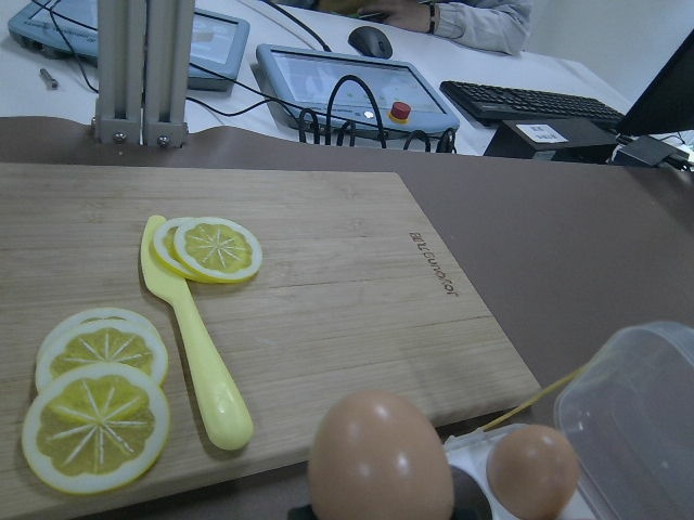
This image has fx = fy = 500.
the surface at (234, 416) depth (from camera): 25.6 centimetres
the surface at (480, 450) observed depth: 27.4 centimetres
deeper object, the surface at (369, 190) vs the surface at (395, 453): the surface at (369, 190)
the surface at (606, 470) camera range: 27.5 centimetres
the surface at (480, 450) / the surface at (110, 308) distance: 22.0 centimetres
